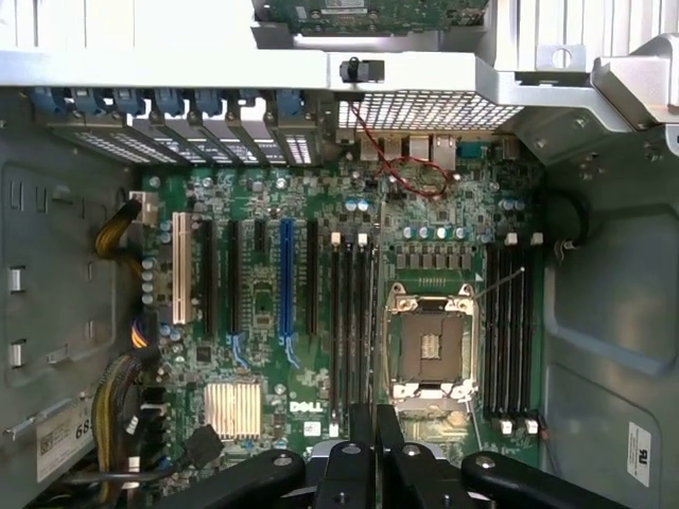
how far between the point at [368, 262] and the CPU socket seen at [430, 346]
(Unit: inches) about 3.3 inches
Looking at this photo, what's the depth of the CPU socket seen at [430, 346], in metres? about 0.338 metres
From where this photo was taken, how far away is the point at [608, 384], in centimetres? about 26.0 centimetres
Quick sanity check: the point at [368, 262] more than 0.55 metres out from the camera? no
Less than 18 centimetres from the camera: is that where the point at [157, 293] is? no
